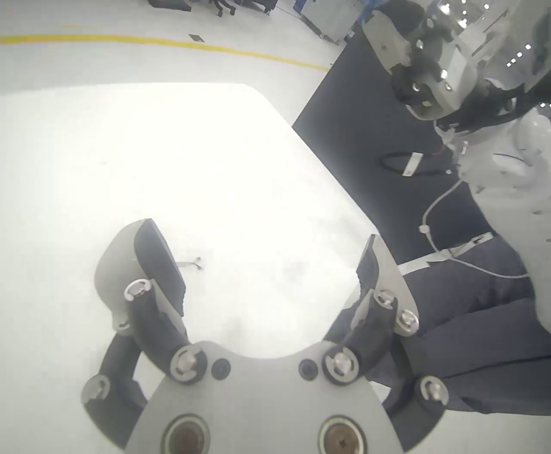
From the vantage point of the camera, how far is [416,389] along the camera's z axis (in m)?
0.062

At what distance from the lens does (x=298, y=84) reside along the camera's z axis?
250.1 cm

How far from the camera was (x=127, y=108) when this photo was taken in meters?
0.358

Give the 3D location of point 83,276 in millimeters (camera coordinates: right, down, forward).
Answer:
(-209, 56, 224)

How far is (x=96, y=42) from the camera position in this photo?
1.359 meters

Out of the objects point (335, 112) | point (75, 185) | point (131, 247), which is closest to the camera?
point (131, 247)

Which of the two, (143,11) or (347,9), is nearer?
(143,11)

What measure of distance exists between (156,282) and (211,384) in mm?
47

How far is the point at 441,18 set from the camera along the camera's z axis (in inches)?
6.01

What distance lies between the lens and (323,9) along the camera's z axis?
379.1 centimetres

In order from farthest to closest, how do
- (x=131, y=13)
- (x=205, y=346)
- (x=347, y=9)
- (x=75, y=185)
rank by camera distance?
(x=347, y=9), (x=131, y=13), (x=75, y=185), (x=205, y=346)

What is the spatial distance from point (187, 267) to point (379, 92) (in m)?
0.749

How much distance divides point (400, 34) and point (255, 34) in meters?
3.492

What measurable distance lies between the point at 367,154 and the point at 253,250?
618mm

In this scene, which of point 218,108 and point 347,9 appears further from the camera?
point 347,9

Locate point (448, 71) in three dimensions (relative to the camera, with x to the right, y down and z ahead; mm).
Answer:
(161, -138, 166)

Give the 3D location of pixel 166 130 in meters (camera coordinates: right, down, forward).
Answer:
(-0.189, -0.182, 0.380)

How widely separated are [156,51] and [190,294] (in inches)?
85.57

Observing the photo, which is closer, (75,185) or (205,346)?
(205,346)

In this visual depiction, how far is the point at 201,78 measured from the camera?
1.697 metres

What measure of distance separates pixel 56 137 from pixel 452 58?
483mm

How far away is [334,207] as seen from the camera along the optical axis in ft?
1.678

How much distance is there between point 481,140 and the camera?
204 millimetres
